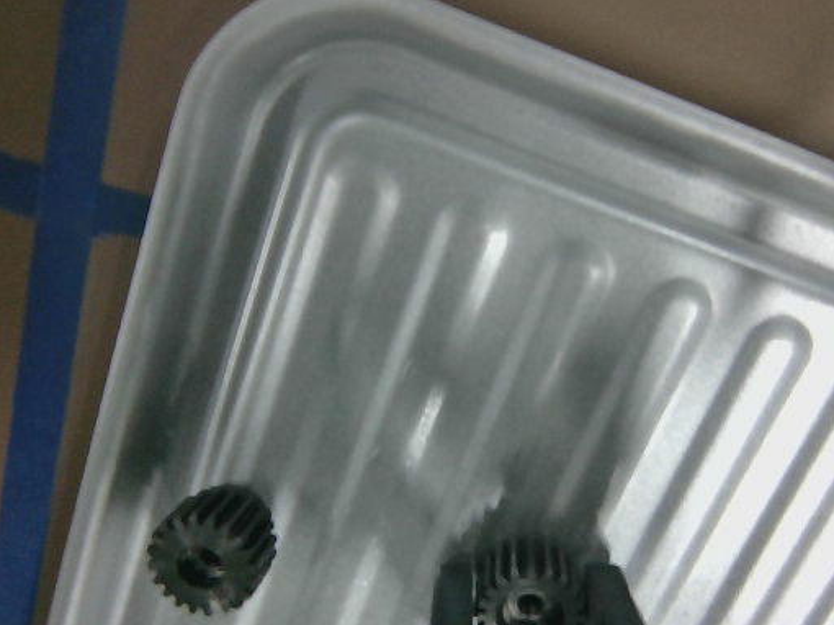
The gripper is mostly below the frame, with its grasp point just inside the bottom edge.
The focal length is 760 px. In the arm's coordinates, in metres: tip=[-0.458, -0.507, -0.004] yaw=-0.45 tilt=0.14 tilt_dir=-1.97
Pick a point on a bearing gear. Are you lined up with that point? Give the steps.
Bearing gear: pixel (213, 550)
Where the gripper would land: (528, 612)
Offset right in the picture ≈ -0.059 m
Offset up in the picture ≈ 0.025 m
Picture right, in the arm's axes = (cos(yaw), sin(yaw)) = (cos(-0.45), sin(-0.45)) = (0.900, -0.435)
Picture up, in the arm's axes = (-sin(yaw), cos(yaw)) = (0.435, 0.900)
Move = offset right × picture right + offset up × picture up = -0.059 × (0.900, -0.435) + 0.025 × (0.435, 0.900) = (-0.042, 0.048) m
New position = tip + move = (-0.458, -0.507) + (-0.042, 0.048) = (-0.500, -0.459) m
Distance to move = √((-0.042)² + 0.048²) = 0.064 m
Lined up (within 0.02 m)? 0.064 ≥ 0.02, so no
